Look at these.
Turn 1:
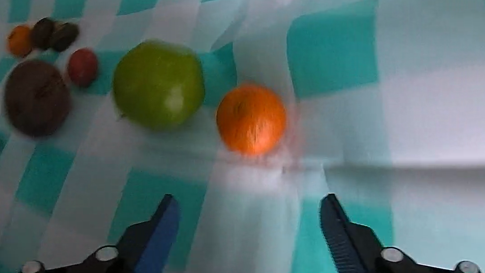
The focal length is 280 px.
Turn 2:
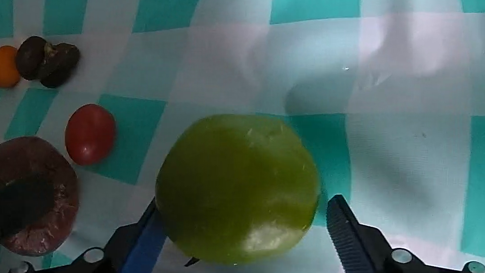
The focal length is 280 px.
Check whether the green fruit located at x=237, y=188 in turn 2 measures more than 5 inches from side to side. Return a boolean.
False

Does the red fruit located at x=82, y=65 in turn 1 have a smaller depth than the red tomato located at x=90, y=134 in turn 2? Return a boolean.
False

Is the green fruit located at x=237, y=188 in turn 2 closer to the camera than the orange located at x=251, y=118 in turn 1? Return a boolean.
True

